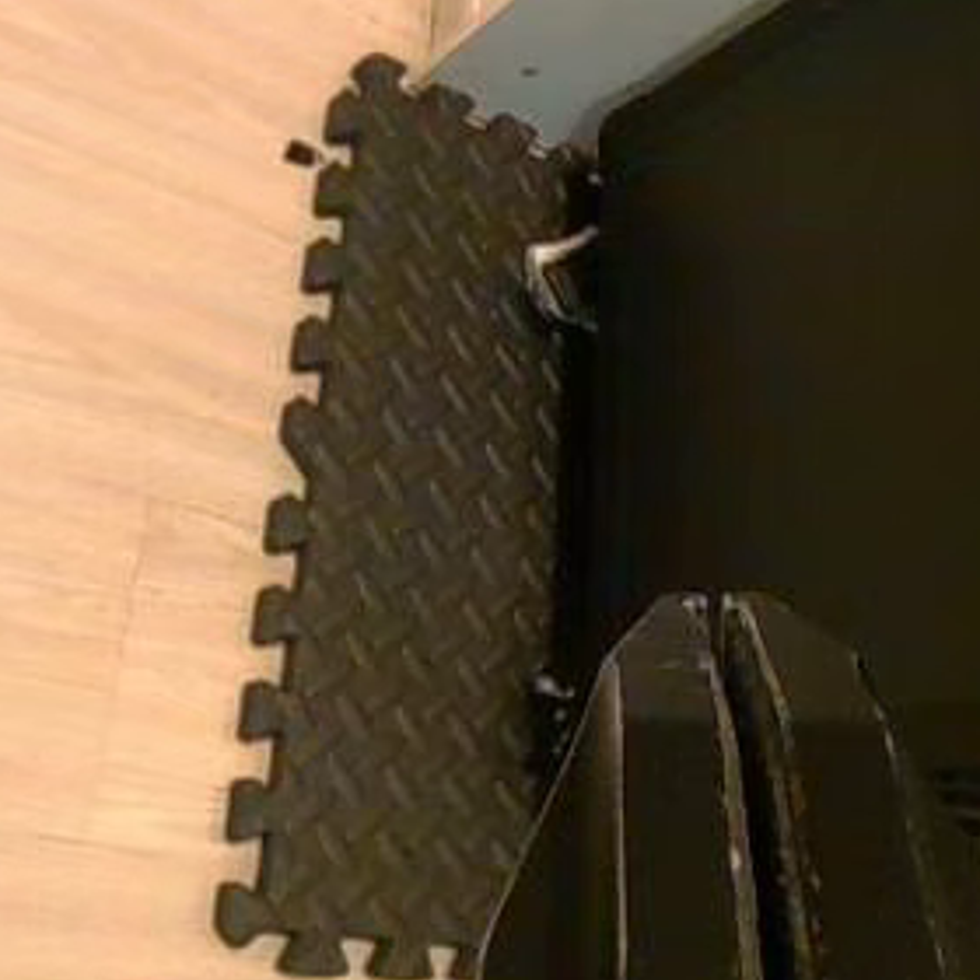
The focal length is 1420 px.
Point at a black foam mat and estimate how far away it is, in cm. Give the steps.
Location: (418, 582)
Edge pixels: (363, 968), (458, 95)
Apparent size = √((458 - 363)² + (968 - 95)²) = 878 px
True size ≈ 56.4 cm
Depth = focal length · true size / apparent size = 1420 · 56.4 / 878 = 91.2 cm
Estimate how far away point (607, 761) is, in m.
0.083
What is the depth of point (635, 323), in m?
0.892
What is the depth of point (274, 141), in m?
0.893
